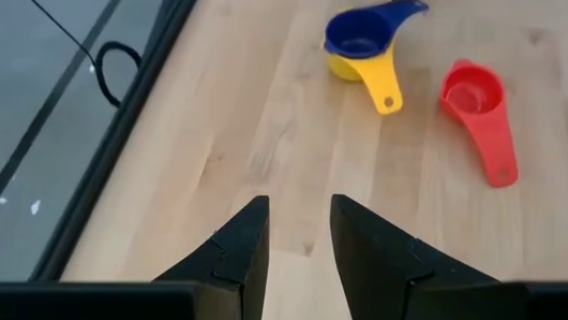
Camera-to-spot at pixel (41, 88) range? Reply in plain English. Its depth is about 170.5 centimetres.
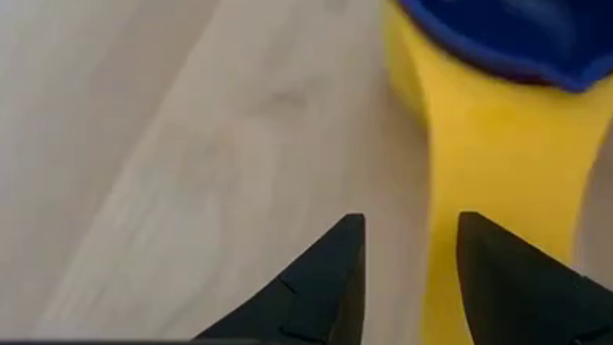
Camera-to-spot at pixel (216, 41) range? Reply in plain English. Its depth is about 19.0 centimetres.
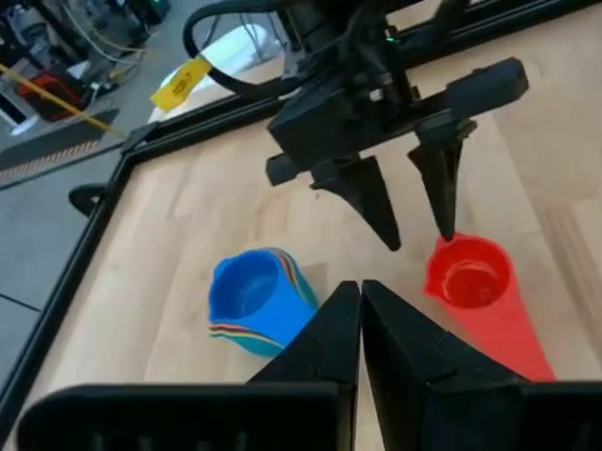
Camera-to-spot at pixel (108, 108) range? Reply in plain English. Its depth is about 360.7 centimetres.
